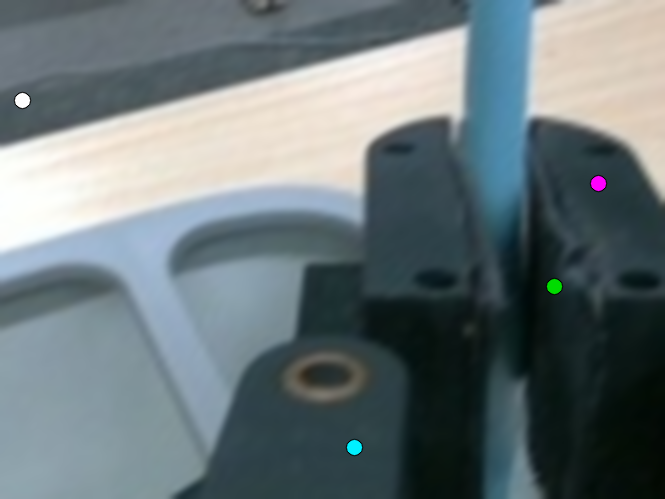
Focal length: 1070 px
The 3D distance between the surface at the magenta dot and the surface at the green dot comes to 0.01 metres.
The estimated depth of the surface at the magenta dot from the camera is 0.09 metres.
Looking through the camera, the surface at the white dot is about 1.56 metres away.
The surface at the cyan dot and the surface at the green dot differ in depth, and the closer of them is the surface at the cyan dot.
